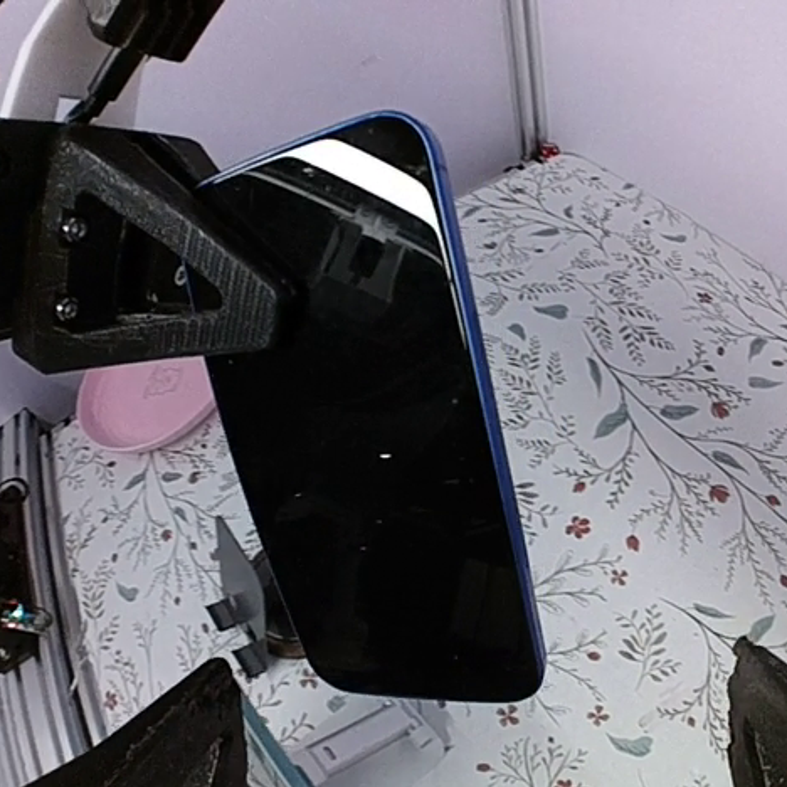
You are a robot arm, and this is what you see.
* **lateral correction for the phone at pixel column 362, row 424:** left
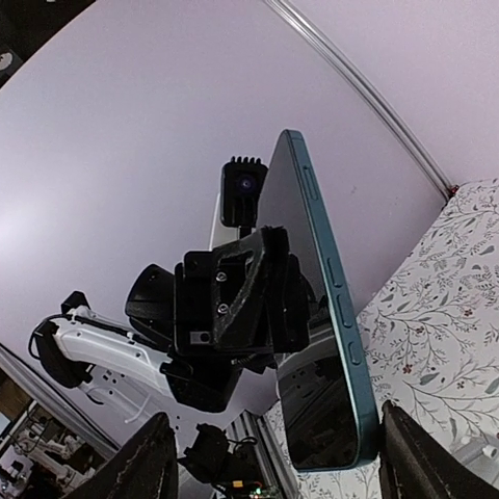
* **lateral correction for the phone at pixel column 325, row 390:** right
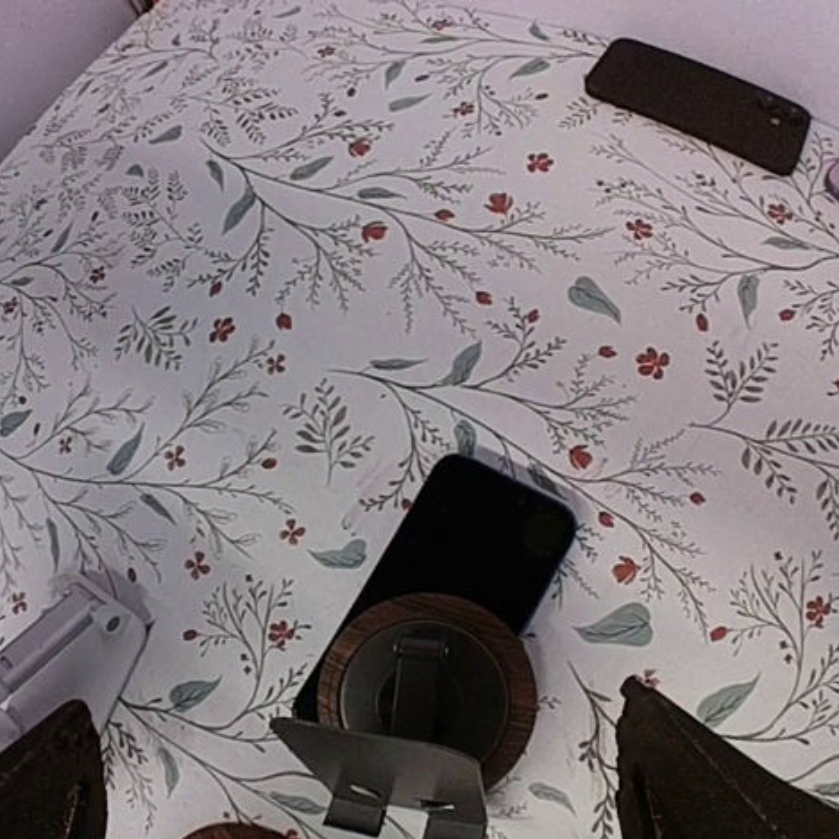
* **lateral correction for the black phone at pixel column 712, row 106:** right
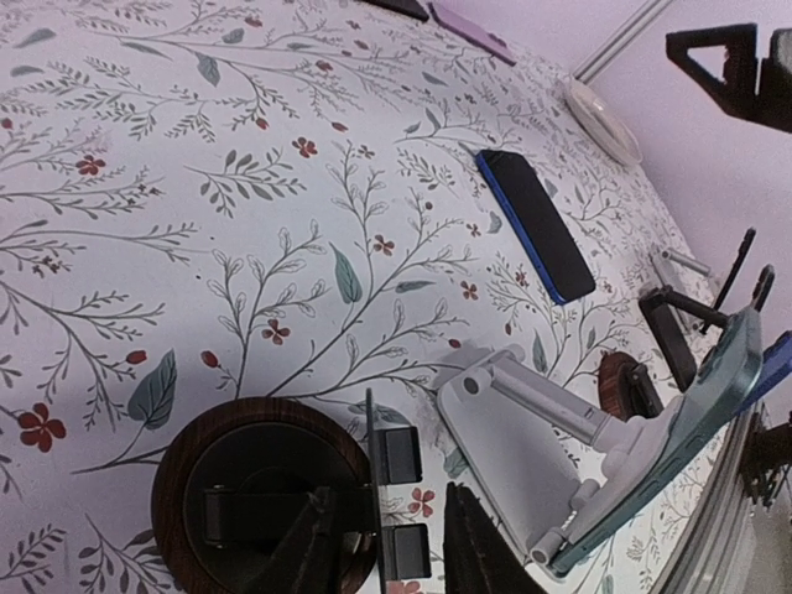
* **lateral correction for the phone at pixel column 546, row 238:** right
